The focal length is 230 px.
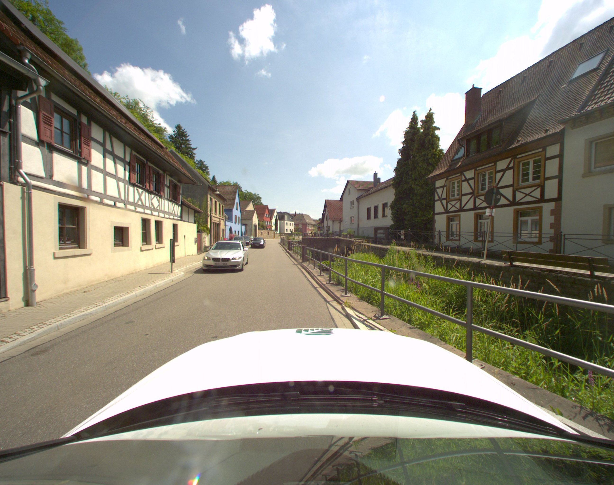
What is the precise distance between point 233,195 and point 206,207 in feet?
72.1

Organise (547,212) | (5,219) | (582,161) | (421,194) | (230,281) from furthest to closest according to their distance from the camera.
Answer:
(421,194), (547,212), (582,161), (230,281), (5,219)

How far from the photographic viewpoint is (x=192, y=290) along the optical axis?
698 cm

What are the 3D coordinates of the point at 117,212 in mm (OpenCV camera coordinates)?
(-6870, -1005, 8135)

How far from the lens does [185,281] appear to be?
8383 mm

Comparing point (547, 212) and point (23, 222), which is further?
point (547, 212)

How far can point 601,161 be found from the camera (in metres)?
9.67

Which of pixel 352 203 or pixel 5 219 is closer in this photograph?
pixel 5 219

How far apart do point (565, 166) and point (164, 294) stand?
56.1ft

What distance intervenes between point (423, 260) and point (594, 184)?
811 cm

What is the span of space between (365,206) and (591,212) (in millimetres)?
25679

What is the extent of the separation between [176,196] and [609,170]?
21689mm

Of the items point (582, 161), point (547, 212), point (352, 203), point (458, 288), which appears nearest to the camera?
point (458, 288)

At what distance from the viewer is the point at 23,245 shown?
1.75 metres

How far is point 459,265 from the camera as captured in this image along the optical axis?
26.1 ft

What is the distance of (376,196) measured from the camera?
1229 inches

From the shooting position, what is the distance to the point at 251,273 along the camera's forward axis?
402 inches

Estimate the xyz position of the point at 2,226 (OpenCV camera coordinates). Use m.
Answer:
(-2.39, -0.11, 1.78)

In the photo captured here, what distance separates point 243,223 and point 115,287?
55.1m

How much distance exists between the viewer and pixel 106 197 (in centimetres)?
784

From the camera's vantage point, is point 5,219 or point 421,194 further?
point 421,194

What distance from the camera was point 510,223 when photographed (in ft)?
42.3

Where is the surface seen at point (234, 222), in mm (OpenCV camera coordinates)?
(-15264, -3573, 45927)
